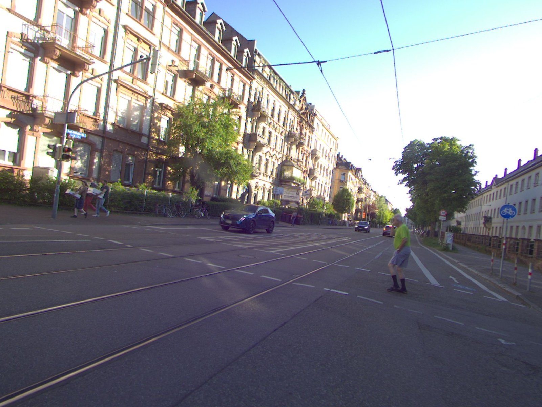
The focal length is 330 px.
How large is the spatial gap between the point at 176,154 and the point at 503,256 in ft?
90.0

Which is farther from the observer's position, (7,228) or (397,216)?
(7,228)

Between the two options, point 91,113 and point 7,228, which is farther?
point 91,113

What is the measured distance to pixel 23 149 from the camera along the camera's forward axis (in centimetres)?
1818

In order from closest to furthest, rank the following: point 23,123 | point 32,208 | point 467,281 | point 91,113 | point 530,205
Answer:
point 467,281 → point 32,208 → point 23,123 → point 91,113 → point 530,205

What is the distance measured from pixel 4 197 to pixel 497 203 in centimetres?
6424

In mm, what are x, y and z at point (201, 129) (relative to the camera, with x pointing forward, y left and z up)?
(24387, 5006, 5107)

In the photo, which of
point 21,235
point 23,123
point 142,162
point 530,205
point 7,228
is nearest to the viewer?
point 21,235

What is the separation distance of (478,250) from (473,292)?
93.3 feet

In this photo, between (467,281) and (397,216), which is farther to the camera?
(467,281)

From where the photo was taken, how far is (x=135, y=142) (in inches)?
975

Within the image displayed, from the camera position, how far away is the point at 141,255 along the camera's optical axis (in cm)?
847

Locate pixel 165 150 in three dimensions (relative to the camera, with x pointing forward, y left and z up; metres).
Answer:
(27.94, 8.71, 4.20)

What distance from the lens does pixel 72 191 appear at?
1708 centimetres

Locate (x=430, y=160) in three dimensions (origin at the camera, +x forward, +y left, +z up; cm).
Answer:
(3921, -1874, 489)

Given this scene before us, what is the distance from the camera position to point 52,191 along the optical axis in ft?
53.1

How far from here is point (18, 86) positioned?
1779 cm

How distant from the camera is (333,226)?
61264 millimetres

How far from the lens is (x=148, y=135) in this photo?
85.5ft

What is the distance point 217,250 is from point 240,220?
6743mm

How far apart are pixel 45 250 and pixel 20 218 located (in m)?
7.41

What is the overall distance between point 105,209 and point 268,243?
804 centimetres

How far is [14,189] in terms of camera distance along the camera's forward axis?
1564 centimetres
